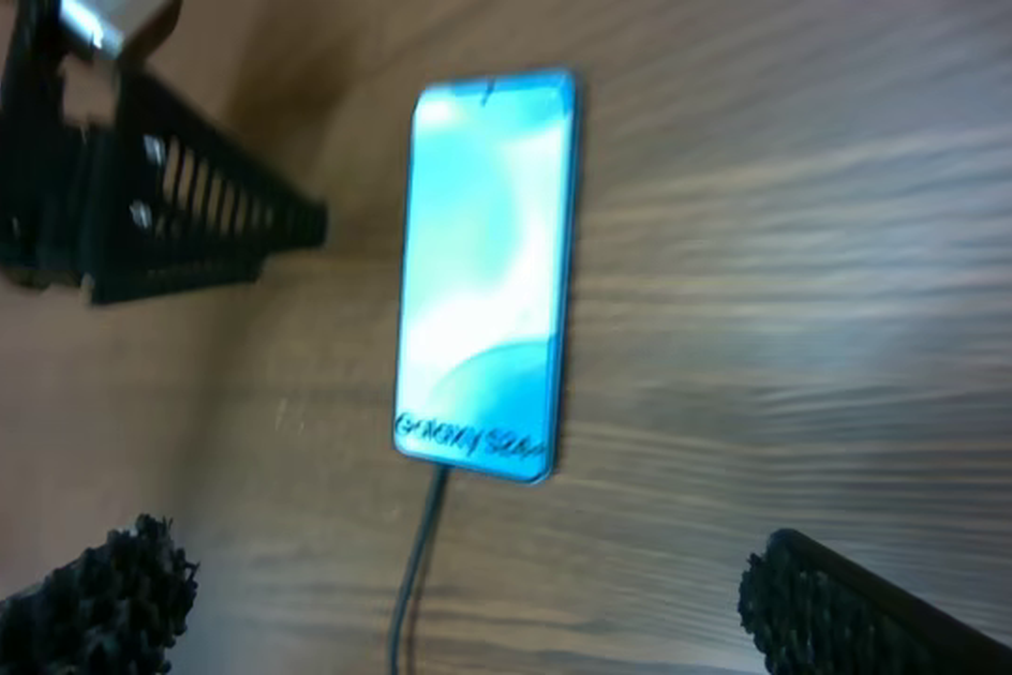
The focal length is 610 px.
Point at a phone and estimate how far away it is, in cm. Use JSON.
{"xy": [495, 122], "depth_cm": 24.2}
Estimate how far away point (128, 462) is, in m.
0.463
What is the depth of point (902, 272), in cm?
17.5
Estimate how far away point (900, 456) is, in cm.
17.6
